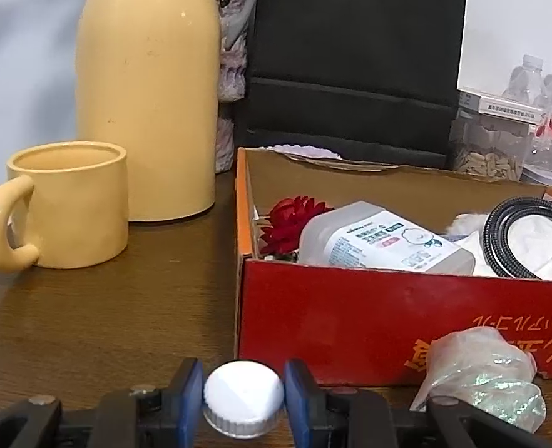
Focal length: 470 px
What is the distance between the camera and the black paper bag @ (x=359, y=46), in centimeters? 52.0 centimeters
If I drew a straight line from the brown wooden desk @ (x=24, y=341) to the yellow mug @ (x=68, y=212), how long would it be, in centimeters? 10.1 centimeters
Would you say the yellow mug @ (x=68, y=212) is behind the white ribbed bottle cap @ (x=243, y=398), depth-wise, from the camera's view? True or false? True
What's the distance between the white plastic bottle @ (x=380, y=239) and the white ribbed bottle cap @ (x=243, y=398), in centimeters? 13.9 centimeters
